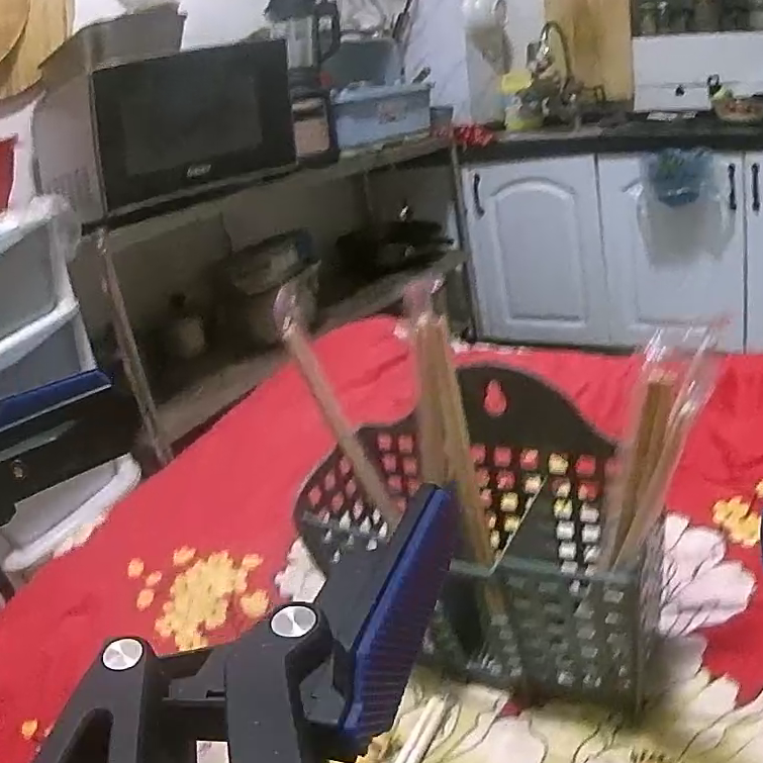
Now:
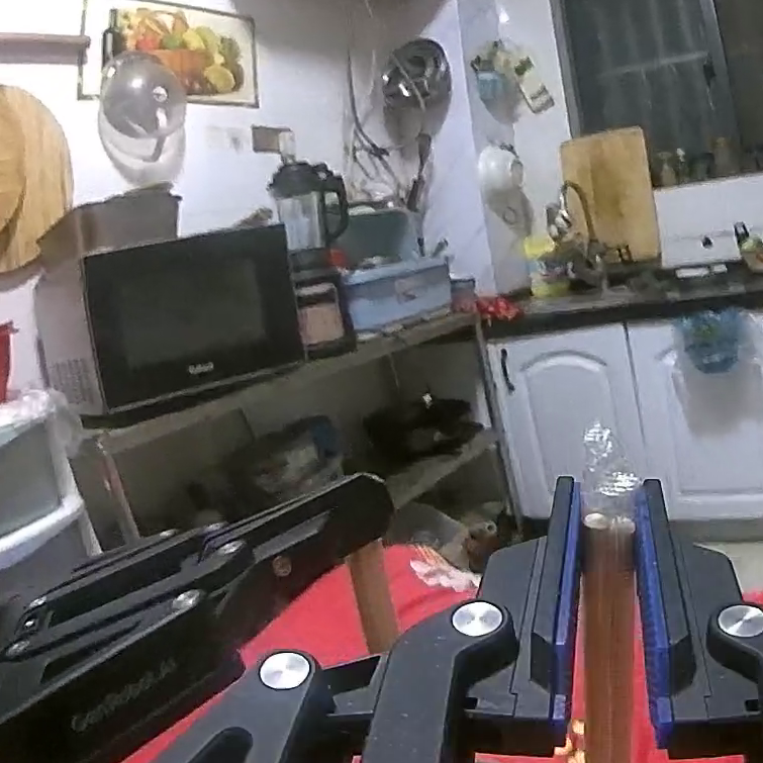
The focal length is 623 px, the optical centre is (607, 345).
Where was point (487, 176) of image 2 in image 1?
[471, 13]
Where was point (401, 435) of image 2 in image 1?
[373, 251]
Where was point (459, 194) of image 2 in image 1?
[443, 29]
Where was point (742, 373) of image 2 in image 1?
[702, 209]
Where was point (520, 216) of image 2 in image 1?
[500, 54]
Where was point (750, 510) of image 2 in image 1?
[698, 342]
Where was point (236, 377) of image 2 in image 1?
[232, 179]
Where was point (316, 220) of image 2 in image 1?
[310, 42]
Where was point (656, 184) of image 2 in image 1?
[635, 32]
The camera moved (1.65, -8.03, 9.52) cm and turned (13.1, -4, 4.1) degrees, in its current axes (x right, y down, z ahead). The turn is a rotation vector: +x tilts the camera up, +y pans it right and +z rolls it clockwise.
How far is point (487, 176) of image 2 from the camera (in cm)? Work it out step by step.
Same point in image 1: (471, 13)
Lens distortion: too large to triangulate
Depth ≈ 202.3 cm
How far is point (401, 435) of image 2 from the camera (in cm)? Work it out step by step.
Same point in image 1: (373, 251)
Lens distortion: too large to triangulate
Depth ≈ 163.3 cm
